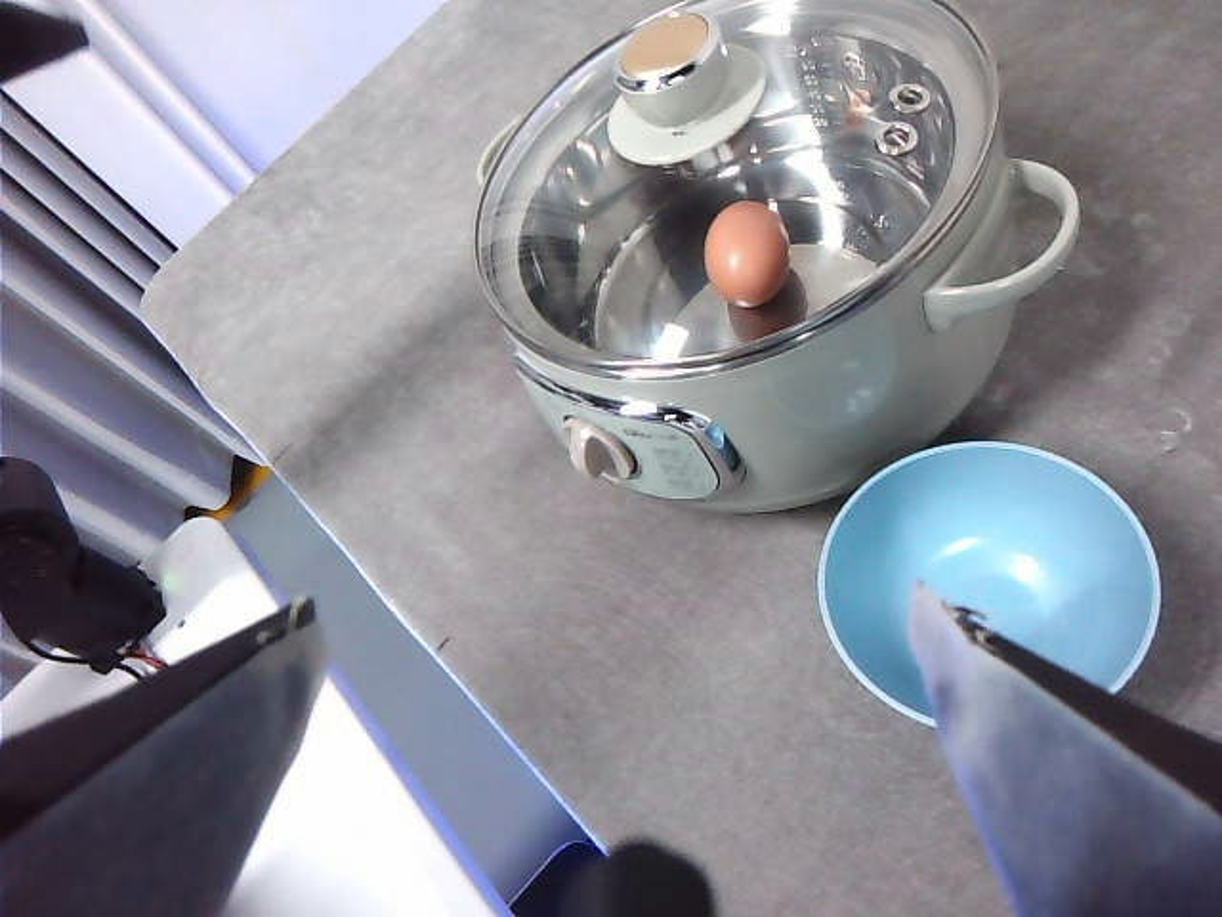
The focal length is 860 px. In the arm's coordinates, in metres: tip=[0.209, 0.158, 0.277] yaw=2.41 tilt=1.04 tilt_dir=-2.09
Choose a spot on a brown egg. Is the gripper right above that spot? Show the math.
Brown egg: pixel (745, 255)
Spot straight below the gripper: (841, 909)
Offset right in the picture ≈ 0.004 m
Offset up in the picture ≈ 0.267 m
Picture right, in the arm's axes = (cos(yaw), sin(yaw)) = (cos(2.41), sin(2.41)) = (-0.744, 0.668)
Picture up, in the arm's axes = (-sin(yaw), cos(yaw)) = (-0.668, -0.744)
Move = offset right × picture right + offset up × picture up = 0.004 × (-0.744, 0.668) + 0.267 × (-0.668, -0.744) = (-0.181, -0.196) m
Goal = tip + move = (0.209, 0.158) + (-0.181, -0.196) = (0.028, -0.038) m
Length of the move = √((-0.181)² + (-0.196)²) = 0.267 m
Lined up (within 0.02 m)? 0.267 ≥ 0.02, so no
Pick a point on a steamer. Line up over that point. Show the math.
Steamer: pixel (764, 409)
Spot straight below the gripper: (841, 909)
Offset right in the picture ≈ 0.007 m (measured parallel to the ground, though from here the point appears left of the landing spot)
Offset up in the picture ≈ 0.161 m
Picture right, in the arm's axes = (cos(yaw), sin(yaw)) = (cos(2.41), sin(2.41)) = (-0.744, 0.668)
Picture up, in the arm's axes = (-sin(yaw), cos(yaw)) = (-0.668, -0.744)
Move = offset right × picture right + offset up × picture up = 0.007 × (-0.744, 0.668) + 0.161 × (-0.668, -0.744) = (-0.113, -0.115) m
Goal = tip + move = (0.209, 0.158) + (-0.113, -0.115) = (0.096, 0.043) m
Length of the move = √((-0.113)² + (-0.115)²) = 0.161 m
Lined up before moving (within 0.02 m)? 0.161 ≥ 0.02, so no
